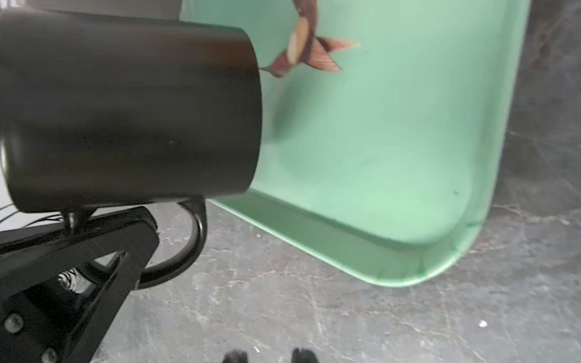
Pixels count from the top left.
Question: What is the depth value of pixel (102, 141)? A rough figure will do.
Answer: Close to 13cm.

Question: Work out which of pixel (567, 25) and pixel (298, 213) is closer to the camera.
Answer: Pixel (567, 25) is closer to the camera.

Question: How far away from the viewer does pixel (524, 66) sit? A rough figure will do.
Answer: That's 13cm.

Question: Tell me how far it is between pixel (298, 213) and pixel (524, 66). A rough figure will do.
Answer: It's about 12cm.

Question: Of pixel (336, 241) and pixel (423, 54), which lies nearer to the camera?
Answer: Pixel (423, 54) is closer.

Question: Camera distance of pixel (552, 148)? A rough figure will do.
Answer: Its depth is about 13cm.

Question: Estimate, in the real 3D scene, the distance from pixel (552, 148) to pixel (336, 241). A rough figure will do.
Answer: Roughly 9cm.

